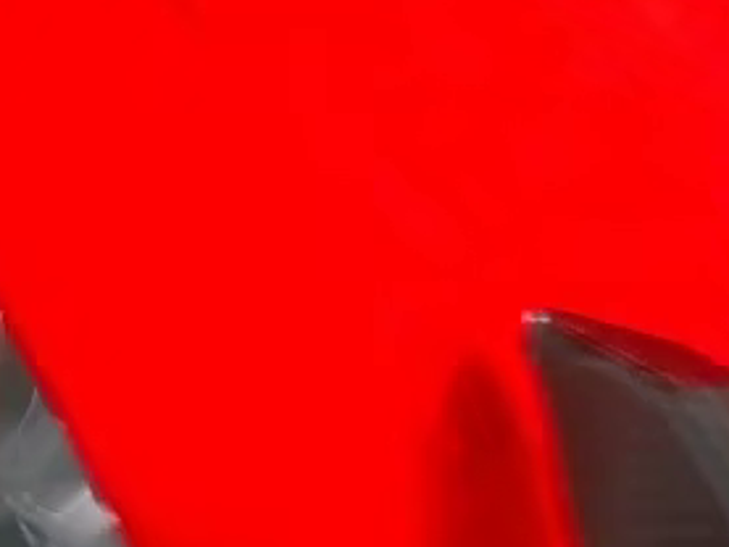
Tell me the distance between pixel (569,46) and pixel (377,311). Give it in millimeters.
37
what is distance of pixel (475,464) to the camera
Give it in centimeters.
11.0
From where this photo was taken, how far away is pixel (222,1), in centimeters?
10.7
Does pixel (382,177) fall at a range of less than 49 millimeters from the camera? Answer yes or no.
no
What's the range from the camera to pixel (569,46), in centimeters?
11.7
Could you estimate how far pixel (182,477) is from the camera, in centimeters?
10.1
